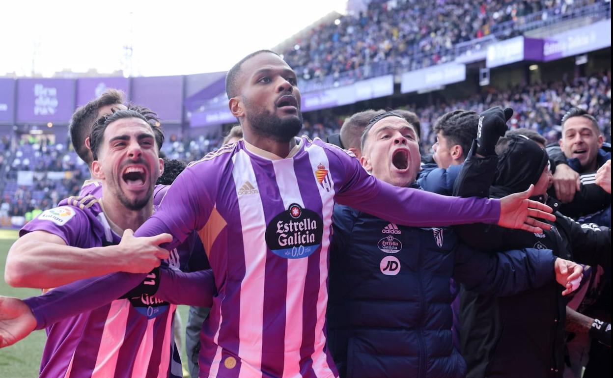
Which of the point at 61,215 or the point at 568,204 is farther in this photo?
the point at 568,204

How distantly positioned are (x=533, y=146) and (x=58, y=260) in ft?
9.15

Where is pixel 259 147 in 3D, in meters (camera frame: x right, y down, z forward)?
(-0.23, -0.21, 2.91)

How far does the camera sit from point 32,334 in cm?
774

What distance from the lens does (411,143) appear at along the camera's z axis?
11.3ft

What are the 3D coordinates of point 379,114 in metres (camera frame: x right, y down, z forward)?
(0.47, -0.48, 3.82)

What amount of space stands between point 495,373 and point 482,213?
1076 mm

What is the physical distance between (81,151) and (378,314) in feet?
6.92

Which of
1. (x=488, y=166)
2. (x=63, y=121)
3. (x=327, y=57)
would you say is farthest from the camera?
(x=63, y=121)

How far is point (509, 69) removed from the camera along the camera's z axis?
86.1 ft

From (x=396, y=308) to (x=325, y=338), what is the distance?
1.48ft

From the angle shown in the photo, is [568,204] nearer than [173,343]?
No

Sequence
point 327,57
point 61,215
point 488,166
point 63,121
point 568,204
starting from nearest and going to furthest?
point 61,215
point 488,166
point 568,204
point 327,57
point 63,121

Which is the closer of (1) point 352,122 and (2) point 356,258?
(2) point 356,258

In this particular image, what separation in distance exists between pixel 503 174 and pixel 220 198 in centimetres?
189

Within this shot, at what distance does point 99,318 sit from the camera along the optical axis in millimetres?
2723

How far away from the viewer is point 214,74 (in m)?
42.3

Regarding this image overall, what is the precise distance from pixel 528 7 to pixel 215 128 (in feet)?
76.1

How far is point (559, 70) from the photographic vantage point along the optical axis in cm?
2439

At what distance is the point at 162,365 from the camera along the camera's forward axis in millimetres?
2896

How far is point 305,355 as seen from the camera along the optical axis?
8.97ft

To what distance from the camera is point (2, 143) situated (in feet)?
143

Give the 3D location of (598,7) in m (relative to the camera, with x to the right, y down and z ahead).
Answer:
(9.97, -6.22, 20.12)
